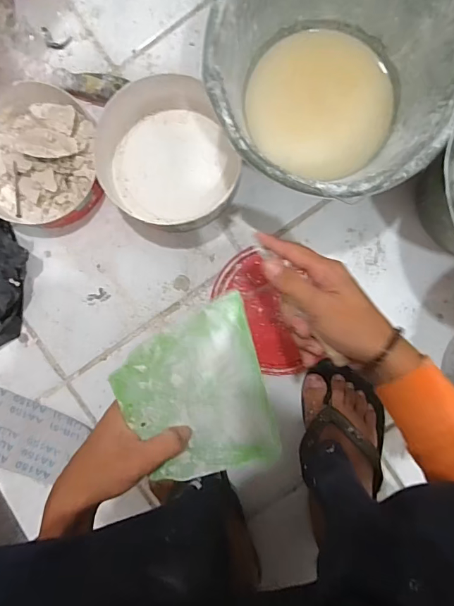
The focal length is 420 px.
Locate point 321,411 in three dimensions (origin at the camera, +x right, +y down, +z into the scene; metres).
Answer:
(0.121, 0.140, 0.535)

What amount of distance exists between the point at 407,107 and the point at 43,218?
1.567 ft

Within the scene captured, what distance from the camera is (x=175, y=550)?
1.031ft

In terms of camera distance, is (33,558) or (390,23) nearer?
(33,558)

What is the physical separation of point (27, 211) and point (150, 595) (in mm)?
489

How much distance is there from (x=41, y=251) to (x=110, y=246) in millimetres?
96

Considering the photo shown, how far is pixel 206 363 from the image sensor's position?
36.7 cm

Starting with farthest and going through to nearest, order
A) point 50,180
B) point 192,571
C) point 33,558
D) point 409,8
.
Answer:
point 50,180 > point 409,8 > point 192,571 > point 33,558

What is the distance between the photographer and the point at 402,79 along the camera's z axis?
1.558 feet

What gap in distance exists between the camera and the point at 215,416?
0.380 meters

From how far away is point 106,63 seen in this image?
0.560 meters

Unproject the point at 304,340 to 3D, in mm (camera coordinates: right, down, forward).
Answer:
(71, 35, 382)

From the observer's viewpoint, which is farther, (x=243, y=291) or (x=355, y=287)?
(x=243, y=291)

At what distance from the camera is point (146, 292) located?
57.3cm

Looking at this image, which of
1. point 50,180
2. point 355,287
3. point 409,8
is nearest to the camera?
point 355,287

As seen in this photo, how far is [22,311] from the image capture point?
22.84 inches

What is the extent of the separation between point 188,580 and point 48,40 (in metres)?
0.640

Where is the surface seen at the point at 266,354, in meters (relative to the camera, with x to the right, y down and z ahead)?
(0.054, 0.071, 0.571)

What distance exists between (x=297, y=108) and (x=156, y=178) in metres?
0.200

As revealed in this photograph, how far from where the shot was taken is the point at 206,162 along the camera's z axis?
21.75 inches

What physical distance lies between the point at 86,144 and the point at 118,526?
1.502ft

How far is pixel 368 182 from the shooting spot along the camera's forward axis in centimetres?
38.6
